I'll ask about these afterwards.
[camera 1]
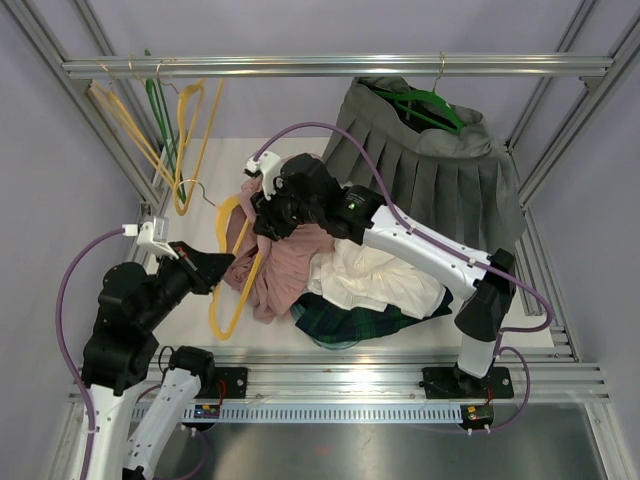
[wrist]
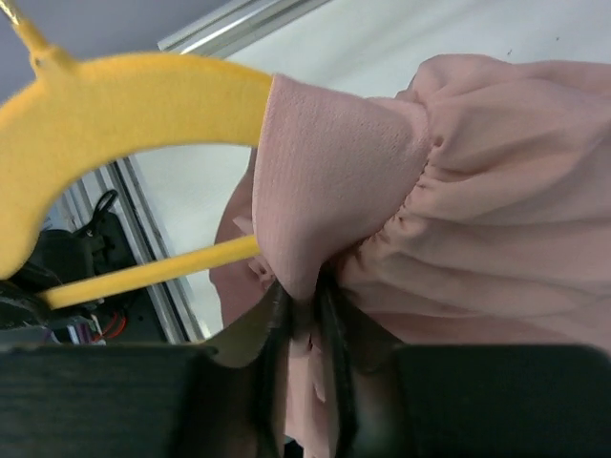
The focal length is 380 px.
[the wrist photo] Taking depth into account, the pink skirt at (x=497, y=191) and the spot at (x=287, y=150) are 57mm apart.
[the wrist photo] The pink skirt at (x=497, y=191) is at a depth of 100mm.
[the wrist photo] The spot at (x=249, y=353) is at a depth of 72mm.
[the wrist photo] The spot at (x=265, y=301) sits 110mm from the camera.
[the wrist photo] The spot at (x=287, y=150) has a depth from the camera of 95mm.
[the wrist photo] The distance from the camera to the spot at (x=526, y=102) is 98mm.
